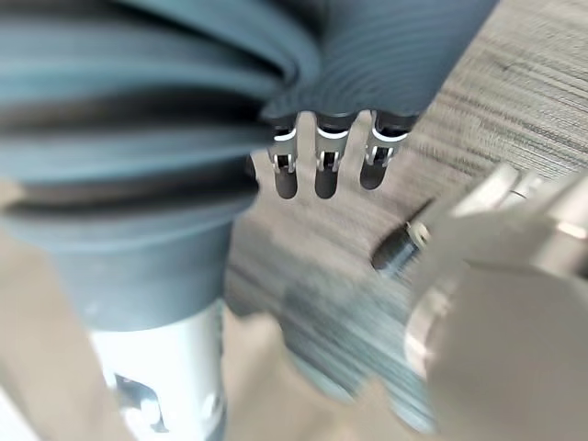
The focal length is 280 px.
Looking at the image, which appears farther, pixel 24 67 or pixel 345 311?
pixel 345 311

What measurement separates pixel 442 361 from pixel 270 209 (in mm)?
499

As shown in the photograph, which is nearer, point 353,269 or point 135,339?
point 135,339

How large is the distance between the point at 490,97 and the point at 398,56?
23.17 inches

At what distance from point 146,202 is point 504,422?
19.0cm

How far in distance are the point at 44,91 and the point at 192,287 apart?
46 millimetres

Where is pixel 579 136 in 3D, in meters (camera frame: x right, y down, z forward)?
(0.499, -0.162, 0.461)

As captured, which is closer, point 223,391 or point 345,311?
point 223,391

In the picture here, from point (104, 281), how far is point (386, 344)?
0.586m

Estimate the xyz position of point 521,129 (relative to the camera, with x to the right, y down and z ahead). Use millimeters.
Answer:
(415, -181, 486)

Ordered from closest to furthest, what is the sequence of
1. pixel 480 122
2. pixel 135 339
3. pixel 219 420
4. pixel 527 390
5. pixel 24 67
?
pixel 24 67 < pixel 135 339 < pixel 219 420 < pixel 527 390 < pixel 480 122

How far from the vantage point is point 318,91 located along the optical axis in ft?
0.244

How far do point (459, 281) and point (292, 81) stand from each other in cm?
16.1

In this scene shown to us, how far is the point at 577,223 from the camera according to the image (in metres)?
0.136

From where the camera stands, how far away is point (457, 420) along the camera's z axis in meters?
0.152

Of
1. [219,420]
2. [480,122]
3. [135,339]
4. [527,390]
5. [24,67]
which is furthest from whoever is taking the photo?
[480,122]

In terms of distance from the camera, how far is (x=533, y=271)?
141 millimetres

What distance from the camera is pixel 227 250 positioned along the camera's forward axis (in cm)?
7.5

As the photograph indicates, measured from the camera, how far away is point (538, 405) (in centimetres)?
12.8

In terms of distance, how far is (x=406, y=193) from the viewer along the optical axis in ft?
1.764

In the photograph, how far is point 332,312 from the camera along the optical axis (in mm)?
578

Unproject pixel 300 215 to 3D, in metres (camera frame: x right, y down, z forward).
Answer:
(0.031, -0.035, 0.605)

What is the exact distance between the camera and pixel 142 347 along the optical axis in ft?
0.230
